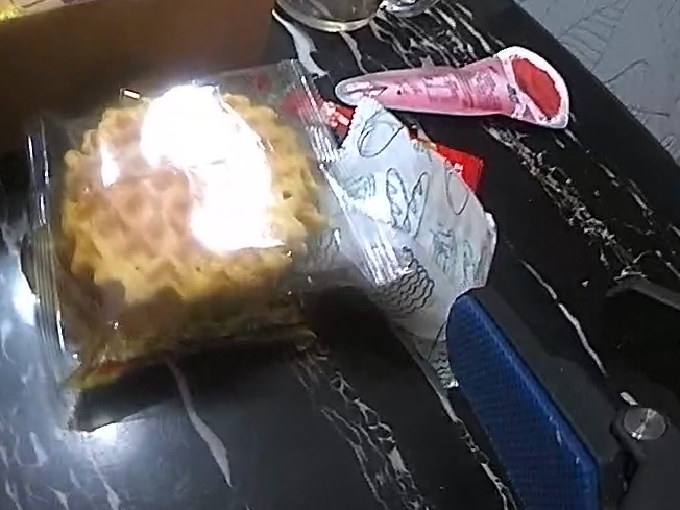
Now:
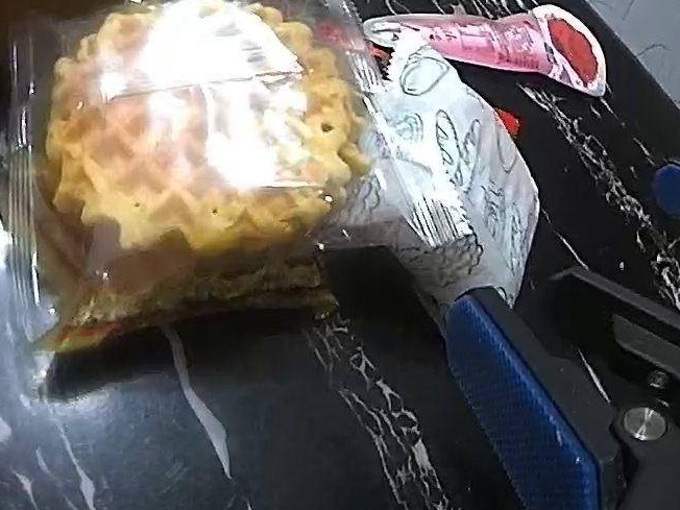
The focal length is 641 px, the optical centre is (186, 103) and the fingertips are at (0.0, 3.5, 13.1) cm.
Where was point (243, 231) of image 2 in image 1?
[221, 284]
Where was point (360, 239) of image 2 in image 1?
[325, 283]
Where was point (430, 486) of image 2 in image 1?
[406, 486]
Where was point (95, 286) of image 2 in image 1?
[108, 334]
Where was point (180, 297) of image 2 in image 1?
[179, 339]
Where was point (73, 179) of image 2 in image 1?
[85, 250]
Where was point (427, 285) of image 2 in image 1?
[393, 316]
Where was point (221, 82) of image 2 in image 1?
[198, 166]
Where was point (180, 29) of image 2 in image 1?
[165, 118]
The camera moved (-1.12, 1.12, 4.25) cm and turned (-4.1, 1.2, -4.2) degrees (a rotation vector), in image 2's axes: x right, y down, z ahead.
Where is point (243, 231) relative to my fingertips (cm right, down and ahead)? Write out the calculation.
Match in image 1: (221, 284)
Lens distortion: small
Corrected for the turn = (221, 284) rotated by (4.1, -1.2, 4.2) degrees = (196, 237)
Parallax in x = 196 - 243 = -47 px
Pixels from centre = 196 - 186 = 10 px
Depth = (focal length * move right - pixels from centre * move ahead) / parallax = (641 * (-1.12) - 10 * 4.25) / (-47) = (-717.92 - 42.5) / (-47) = -760.42 / (-47) = 16.2 cm
Right of the camera = (x - centre x) * depth / focal length = (243 - 186) * 16.2 / 641 = 1.4 cm
Down from the camera = (y - centre y) * depth / focal length = (231 - 103) * 16.2 / 641 = 3.2 cm
Offset = (right, down, depth) - fingertips = (1.4, 3.2, 16.2) - (0.0, 3.5, 13.1) = (1.4, -0.3, 3.1) cm
Between the fingers? no
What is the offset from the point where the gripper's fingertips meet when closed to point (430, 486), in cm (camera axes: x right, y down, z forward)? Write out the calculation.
Match in image 1: (406, 486)
Lens distortion: too large to triangulate
Depth by eye ≈ 17.3 cm
Right of the camera ≈ 8.1 cm
Down from the camera ≈ 12.6 cm
Offset = (right, down, depth) - fingertips = (8.1, 12.6, 17.3) - (0.0, 3.5, 13.1) = (8.1, 9.1, 4.2) cm
Between the fingers? no
